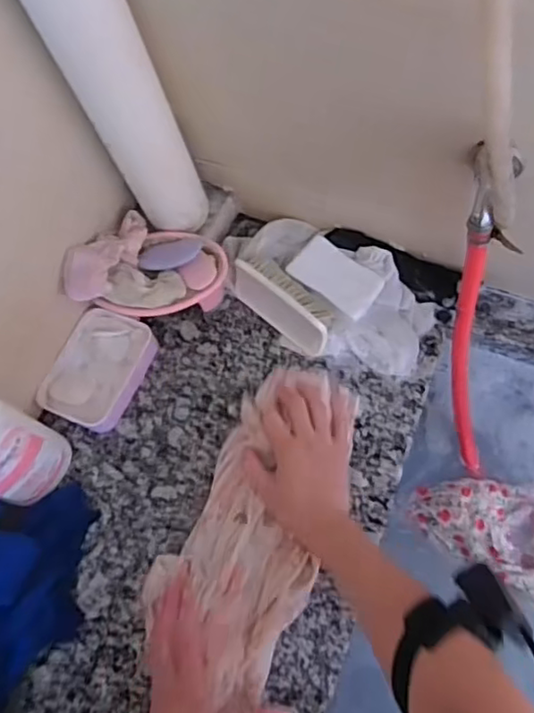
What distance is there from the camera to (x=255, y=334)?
752 millimetres

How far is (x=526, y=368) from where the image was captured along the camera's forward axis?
2.649 ft

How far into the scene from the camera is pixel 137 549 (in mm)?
688

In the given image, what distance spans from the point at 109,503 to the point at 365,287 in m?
0.37

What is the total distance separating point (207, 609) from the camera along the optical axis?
63.2cm

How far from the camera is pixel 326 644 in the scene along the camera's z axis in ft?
2.10

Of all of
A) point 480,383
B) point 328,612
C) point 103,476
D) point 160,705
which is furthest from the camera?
point 480,383

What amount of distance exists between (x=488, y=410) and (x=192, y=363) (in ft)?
1.27

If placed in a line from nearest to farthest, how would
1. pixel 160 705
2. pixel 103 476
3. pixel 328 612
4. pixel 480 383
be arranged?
pixel 160 705, pixel 328 612, pixel 103 476, pixel 480 383

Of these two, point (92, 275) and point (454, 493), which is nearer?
point (92, 275)

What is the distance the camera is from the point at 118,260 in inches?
27.64

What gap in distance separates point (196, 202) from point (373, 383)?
291 mm

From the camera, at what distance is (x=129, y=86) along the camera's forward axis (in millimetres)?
566

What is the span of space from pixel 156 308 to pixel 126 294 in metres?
0.04

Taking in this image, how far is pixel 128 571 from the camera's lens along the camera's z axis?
2.241ft

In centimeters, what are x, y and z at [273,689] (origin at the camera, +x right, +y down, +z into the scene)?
(1.1, 30.5, 63.3)

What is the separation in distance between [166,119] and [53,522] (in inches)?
16.99

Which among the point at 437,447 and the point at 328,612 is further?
the point at 437,447

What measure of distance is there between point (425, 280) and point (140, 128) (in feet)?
1.18

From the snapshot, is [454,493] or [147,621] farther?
[454,493]

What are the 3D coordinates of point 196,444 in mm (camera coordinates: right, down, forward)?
(-73, 90, 714)

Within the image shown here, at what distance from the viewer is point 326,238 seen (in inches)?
29.38

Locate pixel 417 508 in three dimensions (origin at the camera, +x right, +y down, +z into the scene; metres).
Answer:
(0.186, 0.178, 0.769)
